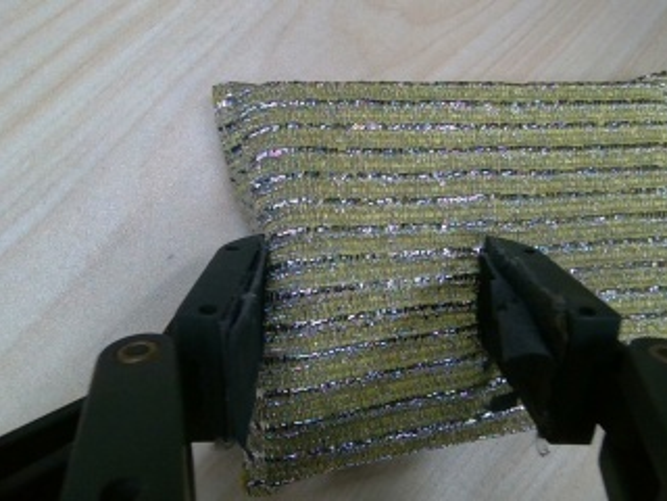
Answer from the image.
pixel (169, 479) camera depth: 47 millimeters
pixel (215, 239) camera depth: 112 millimeters
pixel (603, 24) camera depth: 144 millimeters
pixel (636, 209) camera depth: 109 millimeters
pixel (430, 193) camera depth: 99 millimeters
